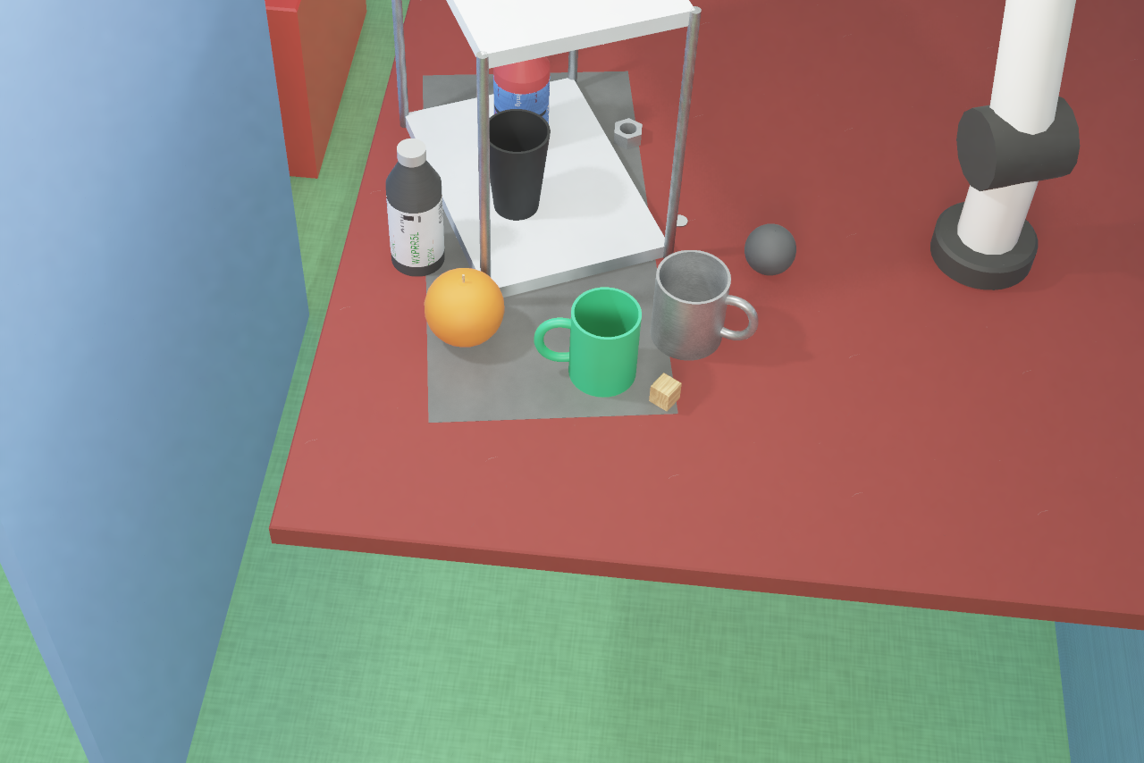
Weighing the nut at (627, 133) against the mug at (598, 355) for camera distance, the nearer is the mug.
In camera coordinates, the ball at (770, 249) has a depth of 1.71 m.
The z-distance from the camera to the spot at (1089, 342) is 1.70 m.
